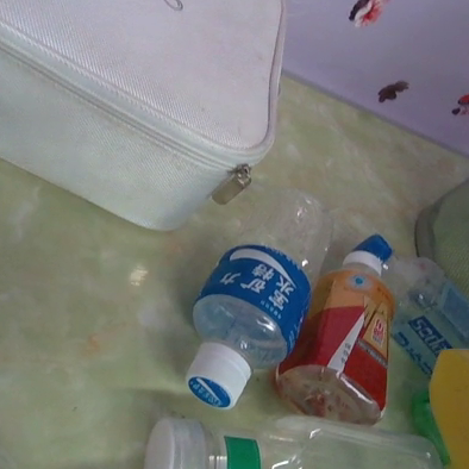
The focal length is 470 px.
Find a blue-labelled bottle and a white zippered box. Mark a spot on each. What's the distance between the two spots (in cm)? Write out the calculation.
Blue-labelled bottle: at (249, 310), depth ≈ 25.7 cm
White zippered box: at (101, 48), depth ≈ 25.2 cm
Gap across the image ≈ 16.4 cm
Depth gap = 25.7 − 25.2 = 0.5 cm
Straight-line distance = √(gap across the image² + depth gap²) = √(16.4² + 0.5²) = 16.4 cm
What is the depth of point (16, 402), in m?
0.225
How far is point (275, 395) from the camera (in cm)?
30.3
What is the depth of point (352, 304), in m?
0.309
